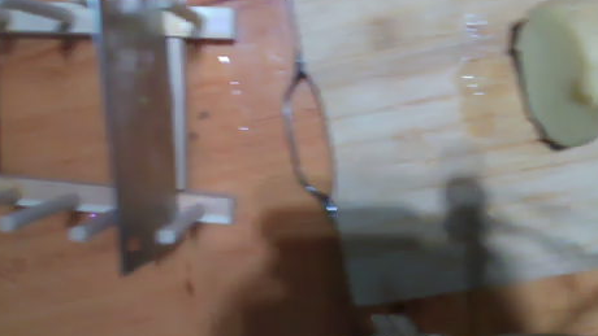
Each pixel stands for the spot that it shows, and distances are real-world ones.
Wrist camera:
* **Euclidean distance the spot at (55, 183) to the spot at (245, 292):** 15.3 centimetres.
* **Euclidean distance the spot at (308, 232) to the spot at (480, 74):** 15.5 centimetres.
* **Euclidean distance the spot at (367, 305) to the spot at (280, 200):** 9.6 centimetres.
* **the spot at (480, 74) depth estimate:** 38.4 centimetres.
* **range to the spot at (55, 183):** 40.5 centimetres.
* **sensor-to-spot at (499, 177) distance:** 39.1 centimetres.
